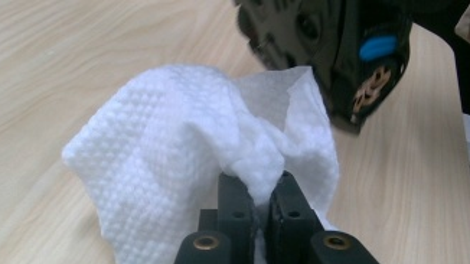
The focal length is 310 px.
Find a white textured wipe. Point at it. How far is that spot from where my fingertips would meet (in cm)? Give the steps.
Where the fingertips would meet: pixel (250, 193), depth ≈ 11.4 cm
White textured wipe: pixel (192, 124), depth ≈ 8.9 cm
Ahead = object depth - fingertip depth = 8.9 - 11.4 = -2.5 cm
Right of the fingertips ≈ -1.8 cm
Down from the fingertips ≈ -2.1 cm
Distance = √(ahead² + right² + down²) = √((-2.5)² + (-1.8)² + (-2.1)²) = 3.7 cm
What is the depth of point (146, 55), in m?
0.196
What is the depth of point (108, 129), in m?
0.098
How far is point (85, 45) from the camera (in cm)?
18.5
